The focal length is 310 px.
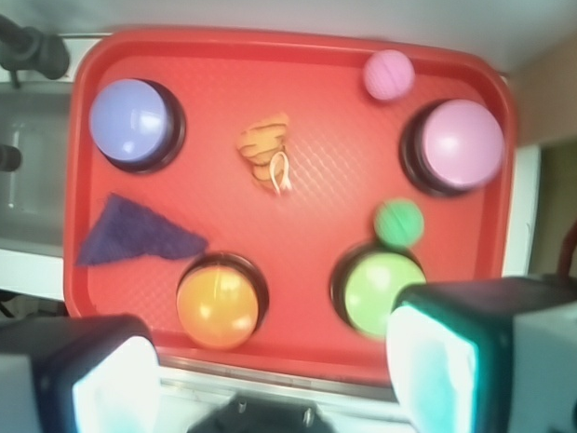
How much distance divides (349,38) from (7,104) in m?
0.378

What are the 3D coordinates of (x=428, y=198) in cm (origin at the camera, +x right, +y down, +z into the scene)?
(14.1, -1.8, 31.3)

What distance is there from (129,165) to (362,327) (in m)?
0.267

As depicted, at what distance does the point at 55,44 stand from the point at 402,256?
15.61 inches

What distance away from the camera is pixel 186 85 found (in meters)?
0.307

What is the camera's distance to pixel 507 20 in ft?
0.802

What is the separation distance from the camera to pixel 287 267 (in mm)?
307

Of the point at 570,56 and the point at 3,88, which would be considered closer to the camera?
the point at 570,56

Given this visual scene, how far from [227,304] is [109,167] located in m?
0.186

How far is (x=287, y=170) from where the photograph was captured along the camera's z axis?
29.9cm

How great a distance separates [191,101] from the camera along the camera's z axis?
0.307m

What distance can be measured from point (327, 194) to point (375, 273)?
8.9 cm

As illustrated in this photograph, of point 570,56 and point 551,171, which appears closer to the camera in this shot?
point 570,56

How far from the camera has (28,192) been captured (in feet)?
1.004

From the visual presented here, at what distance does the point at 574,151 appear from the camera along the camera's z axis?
0.971 feet

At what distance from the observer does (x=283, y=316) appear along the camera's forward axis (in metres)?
0.307

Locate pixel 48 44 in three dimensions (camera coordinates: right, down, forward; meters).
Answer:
(-0.231, -0.168, 0.265)

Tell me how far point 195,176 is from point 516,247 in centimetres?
34.7

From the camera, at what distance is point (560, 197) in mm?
310

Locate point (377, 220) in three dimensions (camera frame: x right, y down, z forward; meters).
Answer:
(0.084, 0.003, 0.294)
